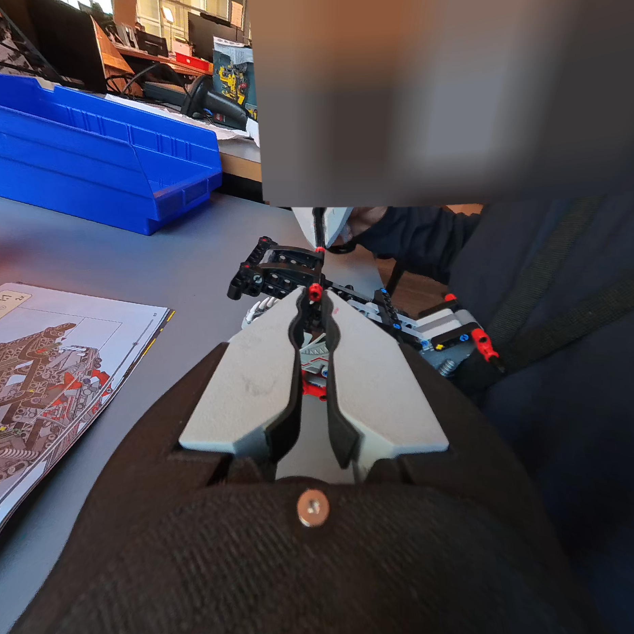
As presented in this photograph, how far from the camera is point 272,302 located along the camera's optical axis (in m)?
0.20

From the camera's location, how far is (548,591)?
42mm

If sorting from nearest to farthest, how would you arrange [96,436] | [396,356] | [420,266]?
[396,356] < [96,436] < [420,266]

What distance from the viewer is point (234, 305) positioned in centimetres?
27.6

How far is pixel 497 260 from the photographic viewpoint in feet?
0.75

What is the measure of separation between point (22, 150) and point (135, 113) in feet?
0.68

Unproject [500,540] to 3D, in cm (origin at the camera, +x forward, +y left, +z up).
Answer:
(4.7, -3.1, -3.8)

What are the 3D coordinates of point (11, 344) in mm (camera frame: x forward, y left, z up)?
(186, 208, -19)

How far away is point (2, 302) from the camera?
0.21 meters

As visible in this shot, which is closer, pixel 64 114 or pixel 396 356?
pixel 396 356

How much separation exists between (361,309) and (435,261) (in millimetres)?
241

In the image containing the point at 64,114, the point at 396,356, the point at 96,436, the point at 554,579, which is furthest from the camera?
the point at 64,114

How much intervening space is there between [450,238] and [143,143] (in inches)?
19.77

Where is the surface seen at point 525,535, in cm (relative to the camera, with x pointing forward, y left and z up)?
(5.0, -3.8, -4.0)

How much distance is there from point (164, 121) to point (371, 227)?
0.37 m

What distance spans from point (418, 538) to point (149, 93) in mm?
1112

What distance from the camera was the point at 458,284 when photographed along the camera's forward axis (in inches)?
10.28

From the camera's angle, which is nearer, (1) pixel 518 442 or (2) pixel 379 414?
(2) pixel 379 414

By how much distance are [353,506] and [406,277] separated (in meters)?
2.17

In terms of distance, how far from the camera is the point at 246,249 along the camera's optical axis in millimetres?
375

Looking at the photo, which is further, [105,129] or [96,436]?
[105,129]

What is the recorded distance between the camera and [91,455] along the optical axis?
14.9cm

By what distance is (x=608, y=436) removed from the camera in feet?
0.42
